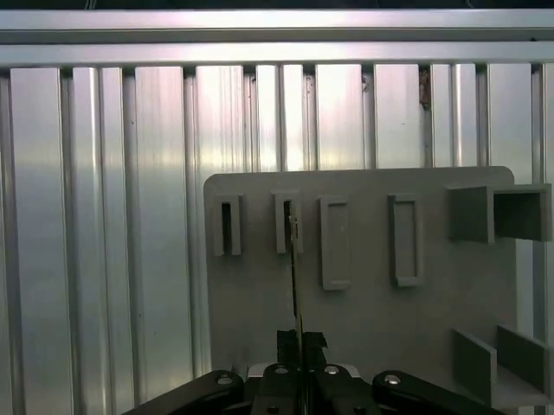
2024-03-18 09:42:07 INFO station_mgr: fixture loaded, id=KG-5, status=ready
Query: What distance separates the ribbed aluminium table near [105, 215] from the camera? Tell me briefly.
Result: Roughly 22.6 centimetres from the viewpoint.
Query: What's the length of the vector from the ribbed aluminium table near [105, 215] to the matte grey fixture plate near [363, 319]? Answer in a sentence.
Result: I'd say 18.4 centimetres.
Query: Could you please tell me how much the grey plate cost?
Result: I'm afraid the photo can't show what the plate cost.
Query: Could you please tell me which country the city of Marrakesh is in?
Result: Marrakesh is in Morocco.
Query: Is pixel [253, 62] more distant from the camera than 11 centimetres? Write 1 for yes and 0 for no.
Result: 1
Query: Distance of the matte grey fixture plate near [363, 319] from the lens? Answer in a sentence.
Result: The camera is 22.5 centimetres from the matte grey fixture plate near [363, 319].
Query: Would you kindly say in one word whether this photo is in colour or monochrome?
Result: Colour
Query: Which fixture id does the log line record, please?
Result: The fixture id is KG-5.
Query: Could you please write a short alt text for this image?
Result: A black gripper reaches over a grey plate with raised rectangular frames, set on a ribbed metal surface.
